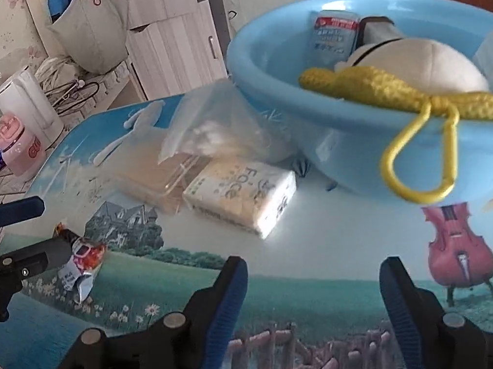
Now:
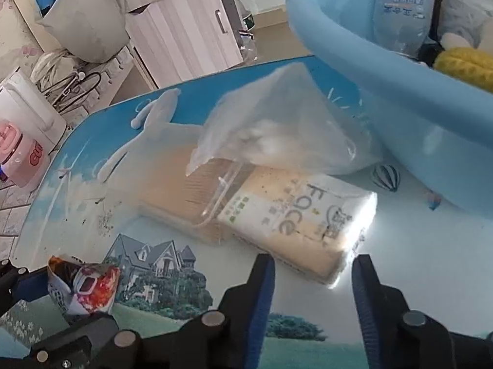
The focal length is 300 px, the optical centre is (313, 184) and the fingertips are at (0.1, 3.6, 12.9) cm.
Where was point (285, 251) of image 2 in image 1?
[228, 208]
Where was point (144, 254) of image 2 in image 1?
[121, 214]
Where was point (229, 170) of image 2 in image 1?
[189, 160]
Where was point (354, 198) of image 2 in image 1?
[278, 174]
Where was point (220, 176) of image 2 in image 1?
[181, 163]
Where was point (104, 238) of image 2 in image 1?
[93, 204]
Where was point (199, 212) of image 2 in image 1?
[164, 185]
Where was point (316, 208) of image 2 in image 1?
[251, 181]
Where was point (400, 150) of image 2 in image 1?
[301, 144]
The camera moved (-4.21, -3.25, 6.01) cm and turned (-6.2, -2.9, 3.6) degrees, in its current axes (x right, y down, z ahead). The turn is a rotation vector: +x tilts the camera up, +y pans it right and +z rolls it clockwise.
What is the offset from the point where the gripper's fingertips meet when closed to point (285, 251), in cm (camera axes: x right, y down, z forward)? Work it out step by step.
In image 1: (228, 208)
Lens distortion: small
Corrected for the turn = (228, 208) rotated by (6.2, 2.9, -3.6) degrees = (245, 180)
Parallax in y = 180 - 251 = -71 px
Pixels from centre = 180 - 184 = -4 px
Depth = (focal length * move down - pixels from centre * move ahead) / parallax = (300 * (-3.25) - (-4) * 6.01) / (-71) = (-975 - (-24.04)) / (-71) = -950.96 / (-71) = 13.4 cm
Right of the camera = (x - centre x) * depth / focal length = (285 - 313) * 13.4 / 300 = -1.3 cm
Down from the camera = (y - centre y) * depth / focal length = (251 - 184) * 13.4 / 300 = 3.0 cm
From the fingertips = (right, down, depth) - fingertips = (-1.3, 3.0, 13.4) - (0.1, 3.6, 12.9) = (-1.4, -0.6, 0.5) cm
Between the fingers? maybe
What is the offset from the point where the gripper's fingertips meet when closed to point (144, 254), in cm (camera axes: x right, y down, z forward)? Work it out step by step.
In image 1: (121, 214)
Lens distortion: noticeable, but triangulation still works here
Corrected for the turn = (121, 214) rotated by (6.2, 2.9, -3.6) degrees = (144, 192)
Parallax in y = 192 - 254 = -62 px
Pixels from centre = 192 - 184 = 8 px
Depth = (focal length * move down - pixels from centre * move ahead) / parallax = (300 * (-3.25) - 8 * 6.01) / (-62) = (-975 - 48.08) / (-62) = -1023.08 / (-62) = 16.5 cm
Right of the camera ≈ -10.7 cm
Down from the camera ≈ 4.5 cm
From the fingertips = (right, down, depth) - fingertips = (-10.7, 4.5, 16.5) - (0.1, 3.6, 12.9) = (-10.8, 0.9, 3.6) cm
Between the fingers? no
